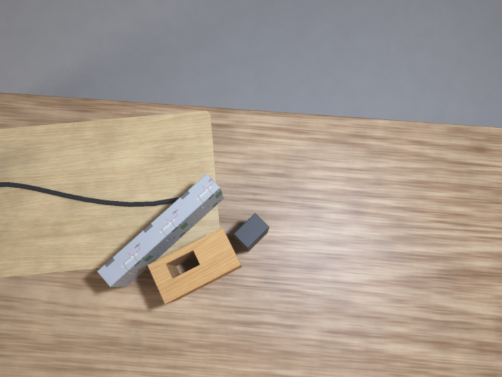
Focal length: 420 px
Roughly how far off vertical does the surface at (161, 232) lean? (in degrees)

90

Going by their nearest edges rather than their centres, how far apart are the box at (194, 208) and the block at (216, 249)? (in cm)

1

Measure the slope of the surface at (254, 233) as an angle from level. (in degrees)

1

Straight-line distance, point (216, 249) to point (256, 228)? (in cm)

6

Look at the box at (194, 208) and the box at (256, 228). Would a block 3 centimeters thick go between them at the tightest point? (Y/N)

Y

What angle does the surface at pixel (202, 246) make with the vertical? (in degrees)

90

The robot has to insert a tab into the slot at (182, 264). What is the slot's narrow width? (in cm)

2

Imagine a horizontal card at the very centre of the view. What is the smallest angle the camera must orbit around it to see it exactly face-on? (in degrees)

12

